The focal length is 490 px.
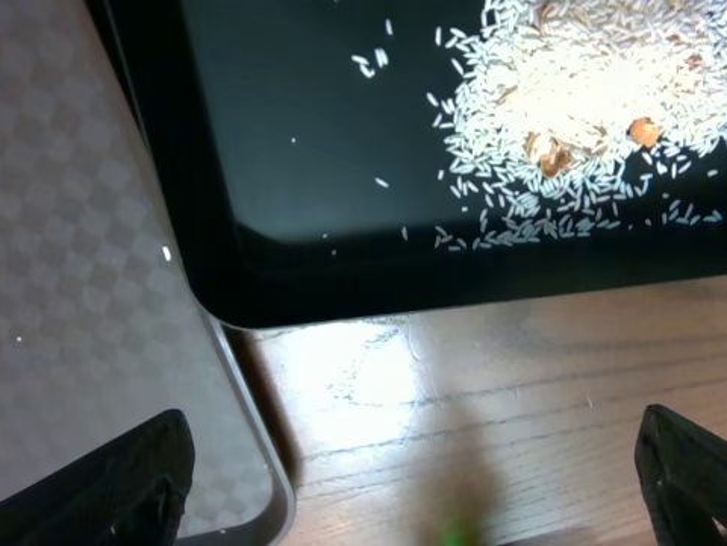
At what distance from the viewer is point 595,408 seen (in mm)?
260

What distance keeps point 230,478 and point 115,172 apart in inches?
6.87

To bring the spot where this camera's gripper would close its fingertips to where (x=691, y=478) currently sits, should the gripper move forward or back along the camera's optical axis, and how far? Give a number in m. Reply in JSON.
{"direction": "back", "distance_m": 0.021}

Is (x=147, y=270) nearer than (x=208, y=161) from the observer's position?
No

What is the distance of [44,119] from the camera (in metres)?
0.221

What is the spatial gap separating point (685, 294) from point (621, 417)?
0.077 metres

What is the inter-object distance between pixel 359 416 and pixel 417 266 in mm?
94

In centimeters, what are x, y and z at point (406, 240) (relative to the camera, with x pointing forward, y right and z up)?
(23.0, 2.1, 1.5)

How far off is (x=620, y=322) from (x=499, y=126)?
0.392 feet

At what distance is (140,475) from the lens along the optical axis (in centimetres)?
8.2

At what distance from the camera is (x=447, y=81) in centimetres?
20.4

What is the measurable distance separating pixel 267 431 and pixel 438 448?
94 mm

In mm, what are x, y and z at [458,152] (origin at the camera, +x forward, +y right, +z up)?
(214, 42, 53)

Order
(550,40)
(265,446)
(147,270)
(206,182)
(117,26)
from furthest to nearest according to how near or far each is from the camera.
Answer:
(265,446) > (147,270) > (206,182) > (550,40) > (117,26)

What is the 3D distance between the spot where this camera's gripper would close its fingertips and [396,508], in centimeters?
22.2

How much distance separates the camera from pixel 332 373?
0.261m

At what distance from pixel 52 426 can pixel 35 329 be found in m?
0.059

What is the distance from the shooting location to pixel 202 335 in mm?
254

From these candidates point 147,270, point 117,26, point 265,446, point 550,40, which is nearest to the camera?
point 117,26

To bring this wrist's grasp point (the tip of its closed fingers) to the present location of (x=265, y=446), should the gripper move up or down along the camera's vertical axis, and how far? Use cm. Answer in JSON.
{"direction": "down", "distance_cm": 5.8}

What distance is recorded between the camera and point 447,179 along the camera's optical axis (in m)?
0.219

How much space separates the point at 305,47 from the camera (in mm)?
204

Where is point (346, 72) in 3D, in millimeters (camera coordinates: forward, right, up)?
(206, -7, 84)

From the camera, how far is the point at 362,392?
0.264 meters

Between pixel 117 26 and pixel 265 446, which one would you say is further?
pixel 265 446

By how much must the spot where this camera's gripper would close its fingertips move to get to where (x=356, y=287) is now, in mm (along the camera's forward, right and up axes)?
(129, -10, 28)
